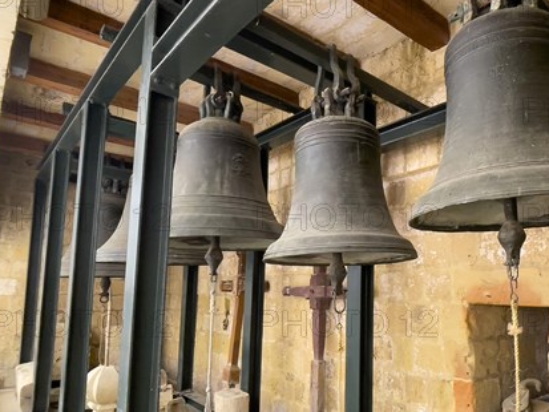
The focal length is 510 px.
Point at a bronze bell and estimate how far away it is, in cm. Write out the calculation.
Position in the image: (513, 134)
Edges: (500, 9), (524, 225)
Span in pixels = √((524 - 500)² + (225 - 9)²) = 217 px
Physical span ≈ 83.1 cm
Distance = focal length × physical span / span in pixels = 510 × 83.1 / 217 = 195.3 cm
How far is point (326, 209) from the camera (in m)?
2.55
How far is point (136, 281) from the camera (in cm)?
240.2
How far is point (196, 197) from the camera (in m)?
2.79
